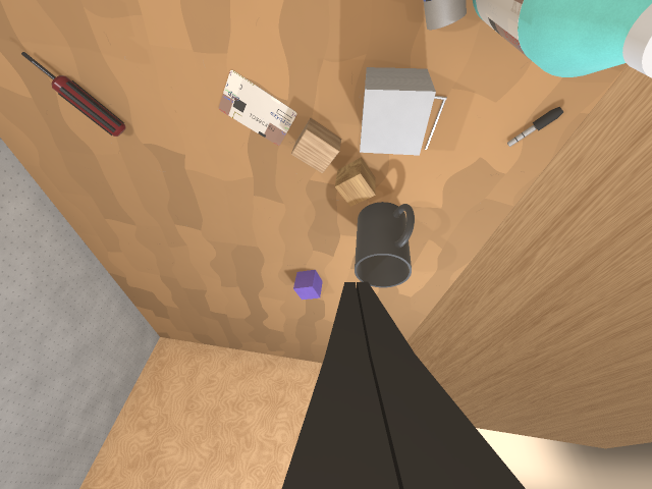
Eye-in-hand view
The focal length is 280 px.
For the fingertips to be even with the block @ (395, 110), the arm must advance 18.9 centimetres.
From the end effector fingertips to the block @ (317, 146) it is 24.4 centimetres.
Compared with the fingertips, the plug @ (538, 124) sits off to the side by 22.8 centimetres right.
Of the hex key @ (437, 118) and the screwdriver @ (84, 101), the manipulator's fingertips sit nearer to the hex key.
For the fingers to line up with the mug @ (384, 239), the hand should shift 7.0 centimetres right.
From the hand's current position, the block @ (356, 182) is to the right.
